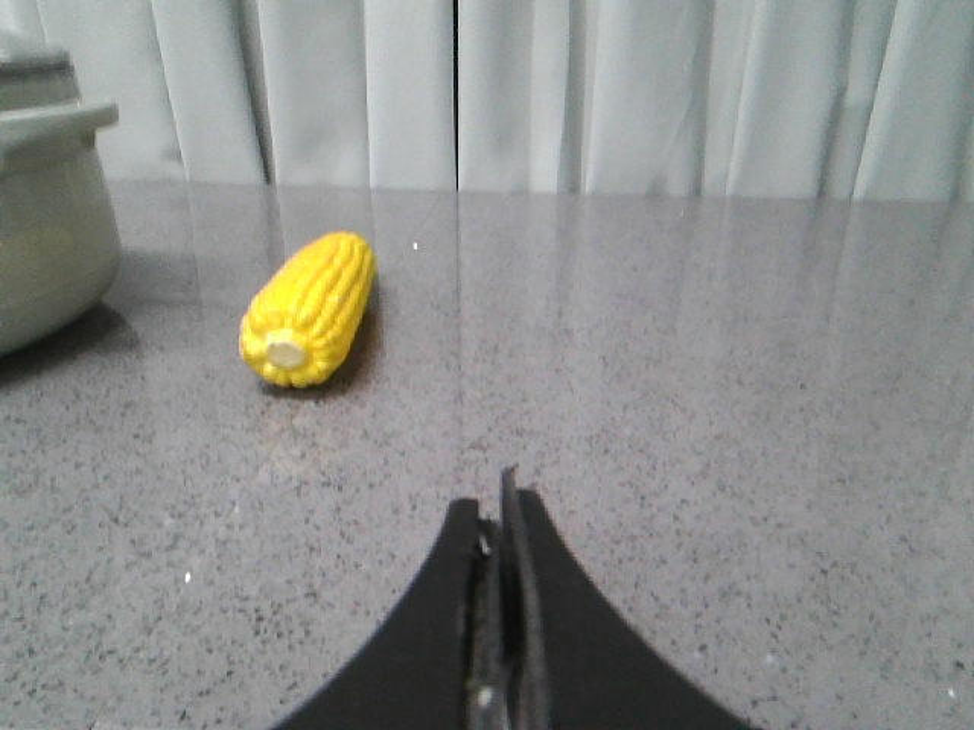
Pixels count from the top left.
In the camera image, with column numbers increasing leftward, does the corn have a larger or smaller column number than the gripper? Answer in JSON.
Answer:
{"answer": "larger"}
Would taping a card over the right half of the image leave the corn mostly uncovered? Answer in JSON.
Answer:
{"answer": "yes"}
